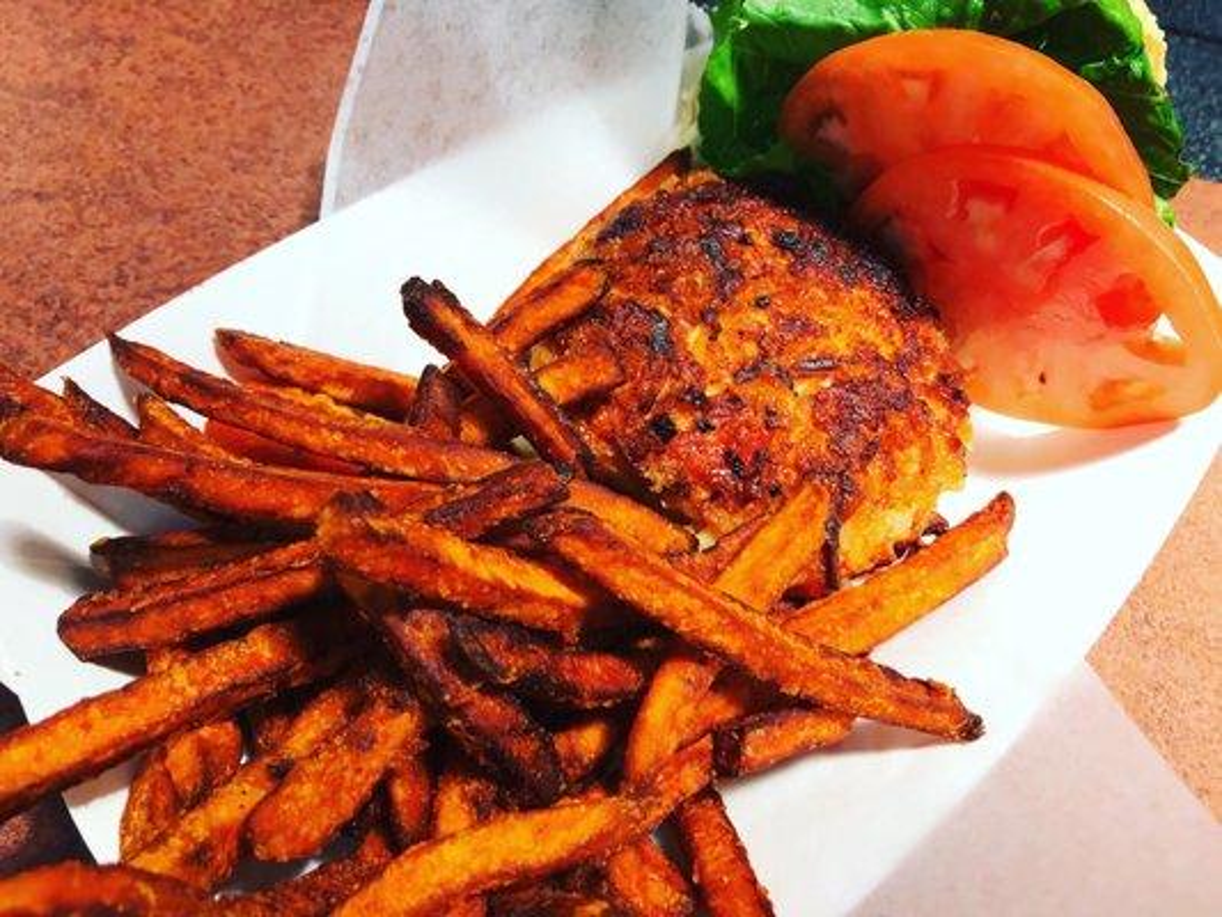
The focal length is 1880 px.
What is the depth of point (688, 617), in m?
0.321
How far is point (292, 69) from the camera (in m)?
0.546
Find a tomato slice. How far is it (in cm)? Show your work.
Position in the image: (954, 108)
Edge pixels: (789, 95), (1119, 122)
Size in pixels = √((1119 − 789)² + (122 − 95)²) = 331 px
Physical size ≈ 7.2 cm
Depth = focal length × physical size ÷ size in pixels = 1880 × 7.2 ÷ 331 = 40.9 cm
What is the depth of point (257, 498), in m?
0.335
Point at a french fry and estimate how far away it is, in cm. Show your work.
Position in the image: (753, 633)
Edge pixels: (528, 523), (968, 739)
Size in pixels = √((968 − 528)² + (739 − 523)²) = 490 px
Physical size ≈ 8.5 cm
Depth = focal length × physical size ÷ size in pixels = 1880 × 8.5 ÷ 490 = 32.6 cm
